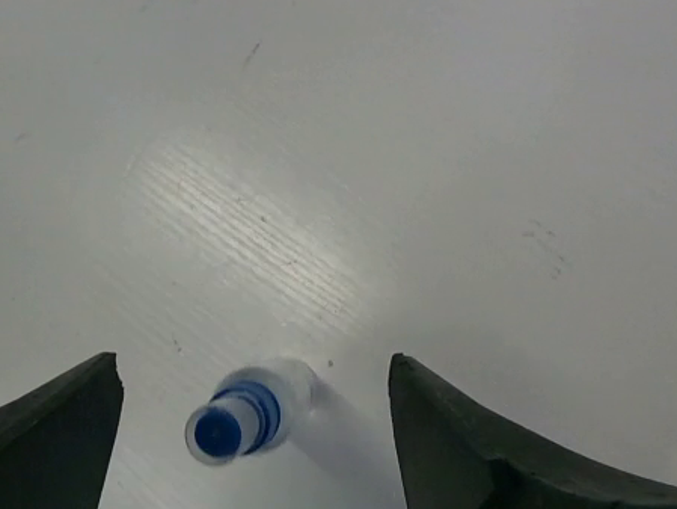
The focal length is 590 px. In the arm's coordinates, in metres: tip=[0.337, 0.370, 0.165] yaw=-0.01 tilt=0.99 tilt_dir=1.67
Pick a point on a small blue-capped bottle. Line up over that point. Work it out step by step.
Small blue-capped bottle: pixel (254, 410)
Where the gripper would land: (316, 365)
Gap right in the image ≈ -0.006 m
Gap up in the image ≈ -0.012 m
Image right, in the arm's axes = (cos(yaw), sin(yaw)) = (cos(-0.01), sin(-0.01)) = (1.000, -0.010)
Image up, in the arm's axes = (-sin(yaw), cos(yaw)) = (0.010, 1.000)
Move = gap right × image right + gap up × image up = -0.006 × (1.000, -0.010) + (-0.012) × (0.010, 1.000) = (-0.006, -0.012) m
Target = tip + move = (0.337, 0.370) + (-0.006, -0.012) = (0.331, 0.358) m
Length of the move = √((-0.006)² + (-0.012)²) = 0.013 m
Lined up before moving (within 0.02 m)? 0.013 < 0.02, so yes
